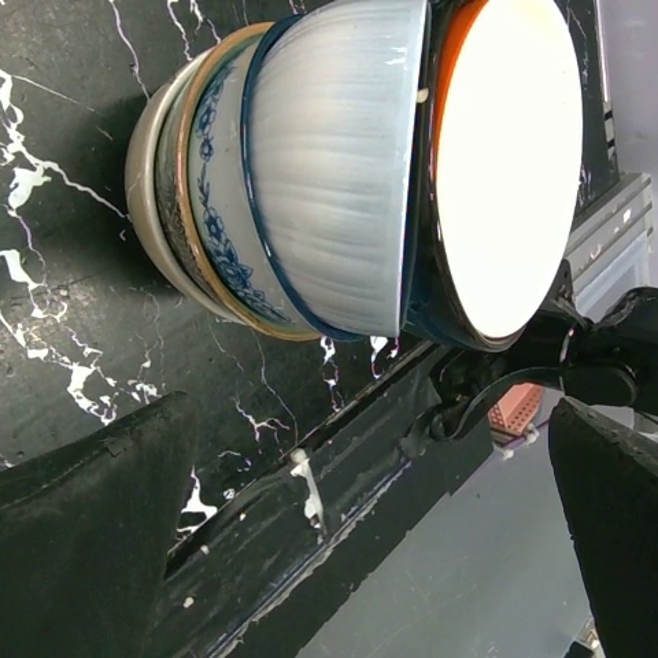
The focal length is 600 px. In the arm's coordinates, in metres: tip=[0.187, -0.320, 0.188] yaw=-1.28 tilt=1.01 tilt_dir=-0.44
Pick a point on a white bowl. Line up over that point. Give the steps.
White bowl: pixel (336, 92)
Going straight down, the gripper lands at: (97, 323)
Error right in the picture ≈ 0.013 m
Error up in the picture ≈ 0.080 m
Picture right, in the arm's axes = (cos(yaw), sin(yaw)) = (cos(-1.28), sin(-1.28)) = (0.287, -0.958)
Picture up, in the arm's axes = (-sin(yaw), cos(yaw)) = (0.958, 0.287)
Move = error right × picture right + error up × picture up = 0.013 × (0.287, -0.958) + 0.080 × (0.958, 0.287) = (0.080, 0.011) m
Target = tip + move = (0.187, -0.320) + (0.080, 0.011) = (0.267, -0.309) m
Distance to move = √(0.080² + 0.011²) = 0.081 m
Lined up before moving (within 0.02 m)? 0.081 ≥ 0.02, so no
